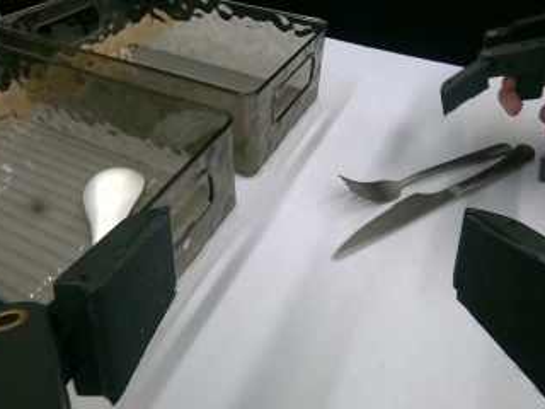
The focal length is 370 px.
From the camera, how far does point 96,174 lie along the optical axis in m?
0.303

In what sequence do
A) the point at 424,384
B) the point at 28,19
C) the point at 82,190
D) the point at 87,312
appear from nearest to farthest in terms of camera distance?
the point at 87,312
the point at 424,384
the point at 82,190
the point at 28,19

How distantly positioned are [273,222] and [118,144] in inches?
5.90

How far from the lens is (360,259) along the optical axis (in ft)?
0.833

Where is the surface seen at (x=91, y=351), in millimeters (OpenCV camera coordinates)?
(-33, 27, 68)

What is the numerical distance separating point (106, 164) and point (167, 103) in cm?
9.8

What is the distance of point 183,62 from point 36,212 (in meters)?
0.247

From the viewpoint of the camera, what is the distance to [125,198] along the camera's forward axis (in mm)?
270

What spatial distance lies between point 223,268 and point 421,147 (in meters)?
0.215

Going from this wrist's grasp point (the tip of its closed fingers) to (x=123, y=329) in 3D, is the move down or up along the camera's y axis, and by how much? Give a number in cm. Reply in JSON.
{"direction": "down", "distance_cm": 1.7}

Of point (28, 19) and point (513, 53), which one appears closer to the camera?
point (513, 53)

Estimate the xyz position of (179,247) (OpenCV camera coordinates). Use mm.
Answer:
(-56, 26, 226)

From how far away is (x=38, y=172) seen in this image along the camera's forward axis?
0.304 m

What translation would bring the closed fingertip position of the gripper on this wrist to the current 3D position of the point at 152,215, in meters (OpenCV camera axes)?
(-0.042, -0.005, -0.022)

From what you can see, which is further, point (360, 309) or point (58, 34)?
point (58, 34)

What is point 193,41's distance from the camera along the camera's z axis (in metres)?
0.425

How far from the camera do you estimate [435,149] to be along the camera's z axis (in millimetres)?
336

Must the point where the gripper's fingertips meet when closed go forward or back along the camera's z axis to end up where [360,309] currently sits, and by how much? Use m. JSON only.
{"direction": "forward", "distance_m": 0.116}

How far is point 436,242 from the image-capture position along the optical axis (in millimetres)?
265

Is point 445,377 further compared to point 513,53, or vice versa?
point 513,53

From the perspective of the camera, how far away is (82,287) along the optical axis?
0.064 meters

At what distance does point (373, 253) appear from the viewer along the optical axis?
25.8 centimetres

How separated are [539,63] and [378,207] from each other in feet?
0.472

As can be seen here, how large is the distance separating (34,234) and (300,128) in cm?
23.4

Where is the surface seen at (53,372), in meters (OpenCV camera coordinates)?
(-0.030, 0.023, 0.051)

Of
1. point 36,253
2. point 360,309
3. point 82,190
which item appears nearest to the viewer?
point 360,309

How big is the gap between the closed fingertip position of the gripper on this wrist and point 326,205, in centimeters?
17.7
